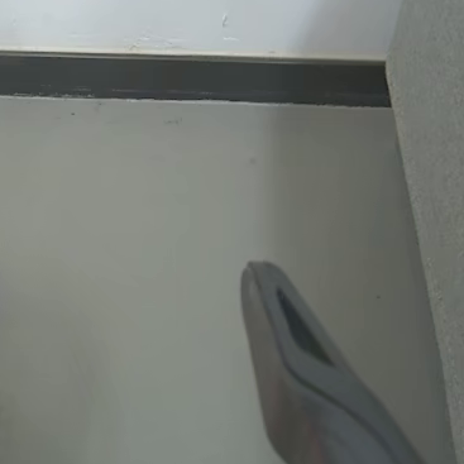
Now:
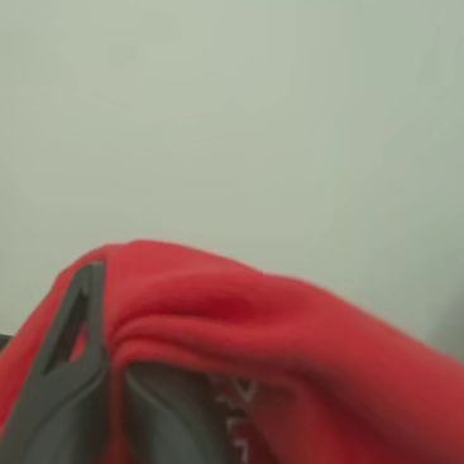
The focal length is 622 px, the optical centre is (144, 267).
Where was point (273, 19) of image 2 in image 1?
out of view
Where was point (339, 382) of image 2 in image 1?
moved
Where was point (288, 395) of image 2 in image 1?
moved
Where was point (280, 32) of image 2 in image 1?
out of view
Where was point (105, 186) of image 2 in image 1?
out of view
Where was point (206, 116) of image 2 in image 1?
out of view
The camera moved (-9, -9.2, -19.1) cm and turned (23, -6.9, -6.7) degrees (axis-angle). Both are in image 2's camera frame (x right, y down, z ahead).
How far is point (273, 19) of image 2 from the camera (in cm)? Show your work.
In image 1: out of view, so can't triangulate
Depth by eye ≈ 56.7 cm
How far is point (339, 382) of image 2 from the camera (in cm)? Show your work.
In image 1: it moved, so can't triangulate
Depth by eye ≈ 8.8 cm
